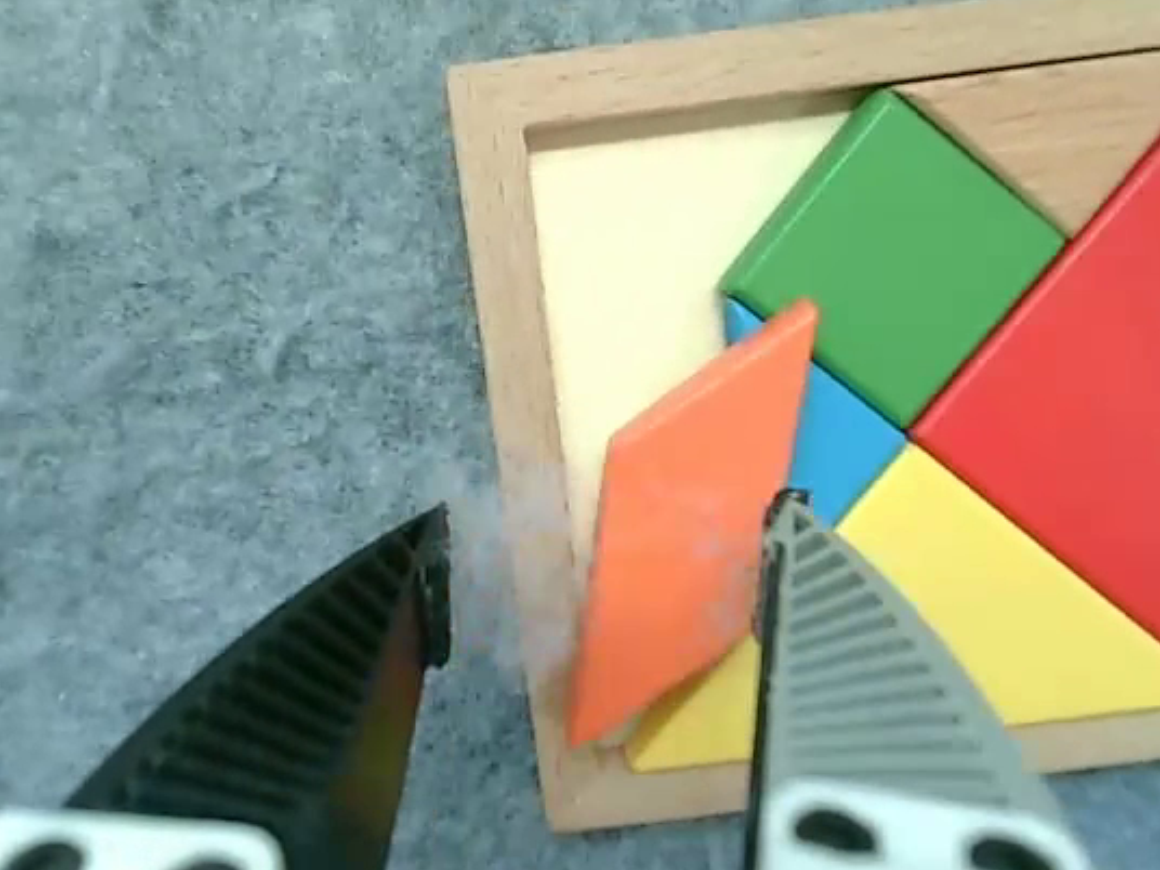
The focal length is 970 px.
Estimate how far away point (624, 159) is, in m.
0.14
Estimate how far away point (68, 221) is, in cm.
14.7
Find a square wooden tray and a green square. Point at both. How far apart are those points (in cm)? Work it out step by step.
Square wooden tray: at (628, 135), depth ≈ 14.3 cm
Green square: at (914, 247), depth ≈ 14.0 cm
Difference across the image ≈ 4.4 cm
Depth difference = 14.3 - 14.0 = 0.3 cm
Straight-line distance = √(difference across the image² + depth difference²) = √(4.4² + 0.3²) = 4.4 cm
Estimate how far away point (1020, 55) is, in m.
0.14
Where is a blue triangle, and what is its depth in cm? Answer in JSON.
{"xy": [845, 438], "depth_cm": 14.6}
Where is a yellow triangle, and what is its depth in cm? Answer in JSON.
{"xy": [1052, 654], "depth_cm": 15.3}
